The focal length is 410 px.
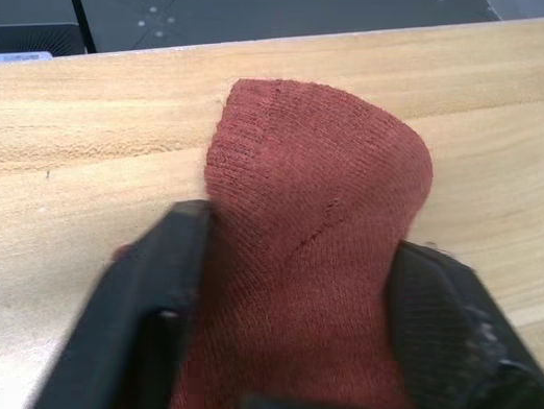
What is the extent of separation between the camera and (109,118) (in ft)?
0.378

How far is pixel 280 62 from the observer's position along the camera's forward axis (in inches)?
5.10

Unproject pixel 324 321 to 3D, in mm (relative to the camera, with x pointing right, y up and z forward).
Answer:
(11, -26, 90)

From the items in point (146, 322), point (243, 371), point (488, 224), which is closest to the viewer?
point (146, 322)

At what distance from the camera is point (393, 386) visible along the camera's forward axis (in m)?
0.087

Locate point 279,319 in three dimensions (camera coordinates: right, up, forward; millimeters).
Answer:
(2, -25, 89)

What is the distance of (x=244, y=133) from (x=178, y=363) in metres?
0.053

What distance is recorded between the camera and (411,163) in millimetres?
100

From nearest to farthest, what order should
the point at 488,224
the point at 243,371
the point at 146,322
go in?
the point at 146,322 < the point at 243,371 < the point at 488,224

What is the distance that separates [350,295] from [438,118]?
0.243 ft

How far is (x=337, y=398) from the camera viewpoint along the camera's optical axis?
8.7 centimetres

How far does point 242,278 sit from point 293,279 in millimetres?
11

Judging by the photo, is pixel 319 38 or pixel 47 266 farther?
pixel 319 38

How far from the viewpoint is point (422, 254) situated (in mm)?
85

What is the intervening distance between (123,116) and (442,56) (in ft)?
0.357

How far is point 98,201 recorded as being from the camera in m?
0.107

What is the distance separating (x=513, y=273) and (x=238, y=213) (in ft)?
0.265

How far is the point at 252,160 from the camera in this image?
0.305 feet

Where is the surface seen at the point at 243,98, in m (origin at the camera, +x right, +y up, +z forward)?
(-0.007, 0.025, 0.098)

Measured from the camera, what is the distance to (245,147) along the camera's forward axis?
9.4cm

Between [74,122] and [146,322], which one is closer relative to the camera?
[146,322]

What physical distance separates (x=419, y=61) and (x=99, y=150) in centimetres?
10.8

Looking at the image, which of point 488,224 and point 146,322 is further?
point 488,224
